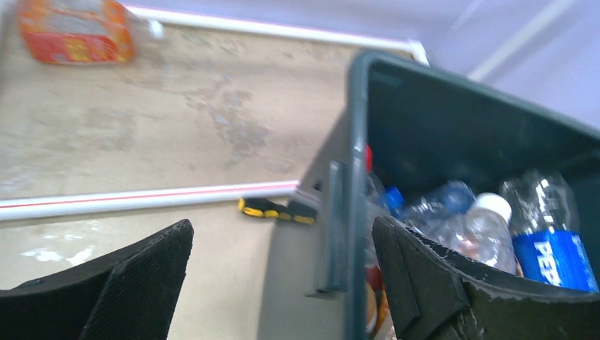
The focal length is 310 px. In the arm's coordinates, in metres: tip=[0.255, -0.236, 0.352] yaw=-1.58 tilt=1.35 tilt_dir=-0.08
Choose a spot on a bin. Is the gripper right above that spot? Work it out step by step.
Bin: pixel (446, 130)
Where the gripper would land: (220, 297)
Offset right in the picture: about 0.163 m
Offset up in the picture: about 0.122 m
Picture right, in the arm's axes = (cos(yaw), sin(yaw)) = (cos(-1.58), sin(-1.58)) = (-0.009, -1.000)
Picture up, in the arm's axes = (-sin(yaw), cos(yaw)) = (1.000, -0.009)
Move = offset right * picture right + offset up * picture up = 0.163 * (-0.009, -1.000) + 0.122 * (1.000, -0.009) = (0.121, -0.164) m
Target = tip + move = (0.255, -0.236) + (0.121, -0.164) = (0.376, -0.400) m
Length of the move = sqrt(0.121^2 + (-0.164)^2) = 0.204 m
Lined up (within 0.02 m)? 0.204 >= 0.02, so no
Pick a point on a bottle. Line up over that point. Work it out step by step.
Bottle: pixel (538, 194)
Where the gripper would land: (220, 297)
Offset right in the picture: about 0.292 m
Offset up in the picture: about 0.085 m
Picture right, in the arm's axes = (cos(yaw), sin(yaw)) = (cos(-1.58), sin(-1.58)) = (-0.009, -1.000)
Picture up, in the arm's axes = (-sin(yaw), cos(yaw)) = (1.000, -0.009)
Move = offset right * picture right + offset up * picture up = 0.292 * (-0.009, -1.000) + 0.085 * (1.000, -0.009) = (0.082, -0.293) m
Target = tip + move = (0.255, -0.236) + (0.082, -0.293) = (0.337, -0.529) m
Length of the move = sqrt(0.082^2 + (-0.293)^2) = 0.304 m
Lined up before moving (within 0.02 m)? 0.304 >= 0.02, so no
